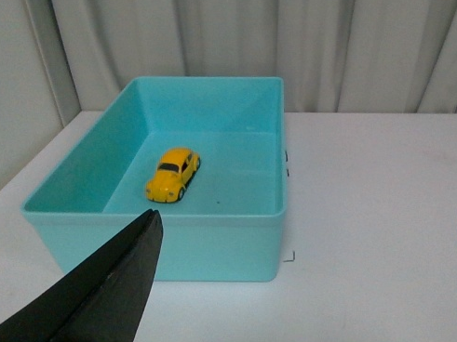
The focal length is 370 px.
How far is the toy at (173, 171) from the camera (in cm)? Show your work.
Actual size ~ 7.8 cm
Edge pixels: (157, 202), (186, 149)
Size in the image = sqrt((186 - 157)**2 + (202 - 149)**2) = 60 px
Depth = focal length * actual size / size in the image = 370 * 7.8 / 60 = 48.1 cm
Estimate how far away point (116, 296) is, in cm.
7.7
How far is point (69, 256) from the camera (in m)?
0.345
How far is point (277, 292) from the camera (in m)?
0.375
